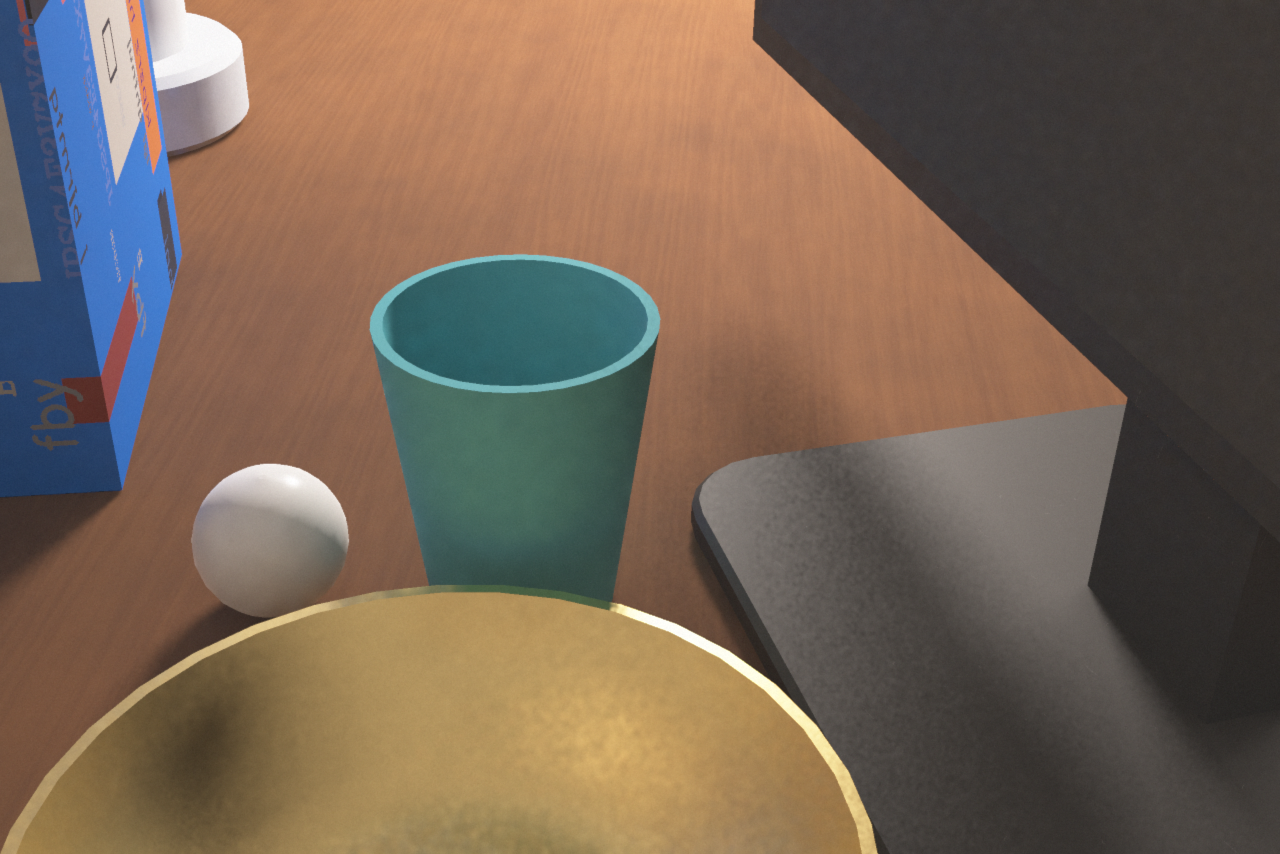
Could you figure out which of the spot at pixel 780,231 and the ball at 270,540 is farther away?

The spot at pixel 780,231 is more distant.

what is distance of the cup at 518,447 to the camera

The cup at 518,447 sits about 36.5 cm away.

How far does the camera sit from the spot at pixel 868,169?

It's roughly 67.8 cm from the lens.

